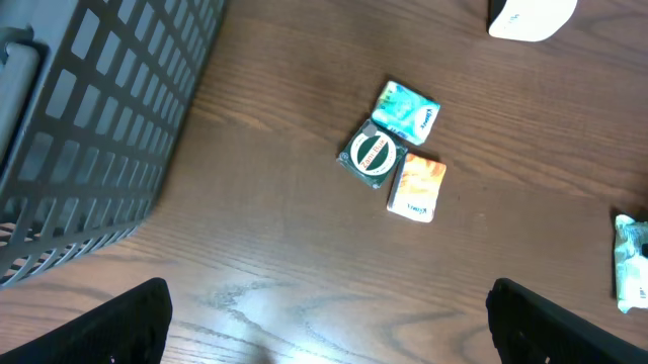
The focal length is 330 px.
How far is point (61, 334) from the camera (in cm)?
6.3
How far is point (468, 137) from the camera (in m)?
0.441
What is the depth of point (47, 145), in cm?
17.1
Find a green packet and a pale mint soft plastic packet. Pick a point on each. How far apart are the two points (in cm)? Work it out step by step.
Green packet: pixel (370, 157), depth ≈ 40.0 cm
Pale mint soft plastic packet: pixel (631, 262), depth ≈ 42.6 cm
Offset in the image plane ≈ 37.2 cm
Depth offset = 42.6 − 40.0 = 2.6 cm
Total distance = √(offset in the image plane² + depth offset²) = √(37.2² + 2.6²) = 37.3 cm
